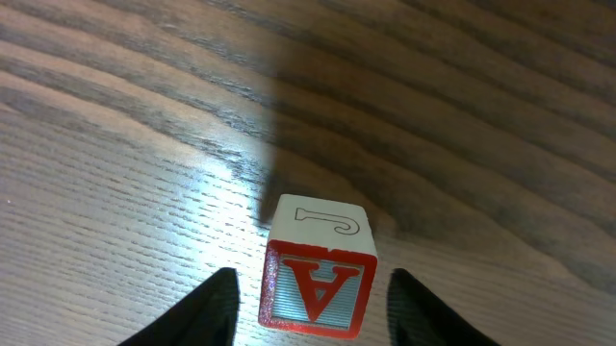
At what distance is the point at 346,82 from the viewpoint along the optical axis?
0.315 ft

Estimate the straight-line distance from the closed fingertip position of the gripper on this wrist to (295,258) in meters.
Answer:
0.02

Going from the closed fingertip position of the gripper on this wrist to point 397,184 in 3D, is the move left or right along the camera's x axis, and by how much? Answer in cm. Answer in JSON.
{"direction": "right", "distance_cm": 3.0}

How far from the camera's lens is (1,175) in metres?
0.11

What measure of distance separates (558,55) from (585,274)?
82mm

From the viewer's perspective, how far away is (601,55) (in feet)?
0.30

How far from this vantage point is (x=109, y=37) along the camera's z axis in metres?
0.09

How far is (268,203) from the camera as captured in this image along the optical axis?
110 millimetres

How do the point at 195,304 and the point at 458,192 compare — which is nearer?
the point at 195,304

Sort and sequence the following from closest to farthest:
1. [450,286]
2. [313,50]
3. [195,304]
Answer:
1. [195,304]
2. [313,50]
3. [450,286]

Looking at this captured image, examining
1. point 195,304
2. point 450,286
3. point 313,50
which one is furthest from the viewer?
point 450,286

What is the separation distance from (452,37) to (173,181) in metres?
0.10

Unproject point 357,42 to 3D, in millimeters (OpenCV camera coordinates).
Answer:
(14, -39, 92)

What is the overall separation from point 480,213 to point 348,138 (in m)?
0.05

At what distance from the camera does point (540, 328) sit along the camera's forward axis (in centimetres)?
12.4

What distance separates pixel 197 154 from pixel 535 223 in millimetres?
120

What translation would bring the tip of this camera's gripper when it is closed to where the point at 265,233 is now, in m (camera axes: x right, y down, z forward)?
(-0.016, -0.012, 0.019)

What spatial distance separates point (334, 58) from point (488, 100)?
0.05 metres

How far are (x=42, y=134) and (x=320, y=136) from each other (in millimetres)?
94

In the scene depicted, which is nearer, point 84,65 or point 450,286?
point 84,65

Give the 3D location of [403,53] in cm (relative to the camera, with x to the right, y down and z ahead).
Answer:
(2.8, -3.6, 9.3)

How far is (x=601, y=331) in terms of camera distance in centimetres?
12.4

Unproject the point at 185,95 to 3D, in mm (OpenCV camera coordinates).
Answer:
(-40, -25, 99)

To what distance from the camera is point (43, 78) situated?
0.10 metres

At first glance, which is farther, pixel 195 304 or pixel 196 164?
pixel 196 164

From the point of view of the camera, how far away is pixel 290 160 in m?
0.10

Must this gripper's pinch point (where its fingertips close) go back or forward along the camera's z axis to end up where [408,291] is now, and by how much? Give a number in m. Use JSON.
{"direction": "back", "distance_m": 0.019}
